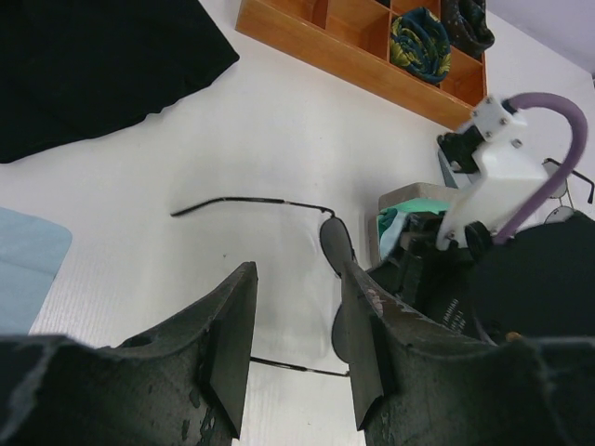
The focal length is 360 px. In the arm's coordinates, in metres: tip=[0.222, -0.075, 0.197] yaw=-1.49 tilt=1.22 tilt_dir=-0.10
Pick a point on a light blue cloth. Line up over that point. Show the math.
Light blue cloth: at (33, 243)
Spot straight below the gripper: (203, 303)
Error right in the picture ≈ -0.128 m
Error up in the picture ≈ 0.040 m
Picture right, in the arm's axes = (cos(yaw), sin(yaw)) = (cos(-1.49), sin(-1.49)) = (0.081, -0.997)
Picture up, in the arm's axes = (-sin(yaw), cos(yaw)) = (0.997, 0.081)
Move = error right × picture right + error up × picture up = -0.128 × (0.081, -0.997) + 0.040 × (0.997, 0.081) = (0.030, 0.131) m
Goal = tip + move = (0.222, -0.075) + (0.030, 0.131) = (0.252, 0.056) m
Length of the move = √(0.030² + 0.131²) = 0.134 m
Lined up before the move (within 0.02 m)? 0.134 ≥ 0.02, so no
